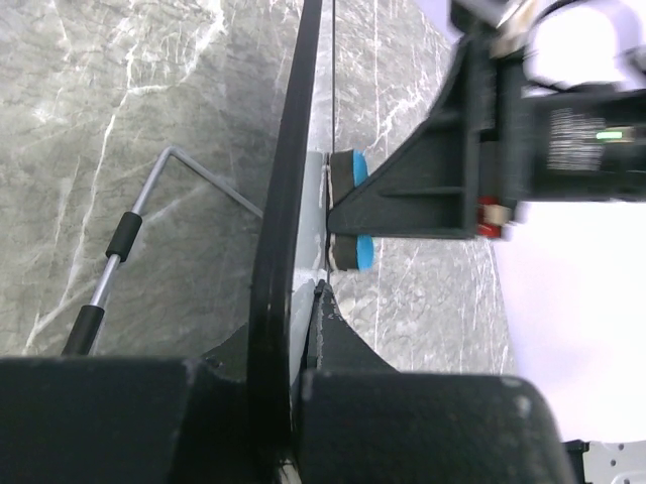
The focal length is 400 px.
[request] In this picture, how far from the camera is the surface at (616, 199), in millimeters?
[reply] Its depth is about 192 mm.
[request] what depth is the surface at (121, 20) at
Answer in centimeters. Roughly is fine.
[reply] Looks like 25 cm.
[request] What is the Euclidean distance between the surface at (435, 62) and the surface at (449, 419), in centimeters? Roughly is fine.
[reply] About 79 cm, straight-line.
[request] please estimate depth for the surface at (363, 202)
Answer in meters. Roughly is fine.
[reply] Approximately 0.22 m.
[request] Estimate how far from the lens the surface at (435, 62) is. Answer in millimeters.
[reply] I'd estimate 714 mm.
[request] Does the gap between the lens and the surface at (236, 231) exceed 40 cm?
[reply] No.
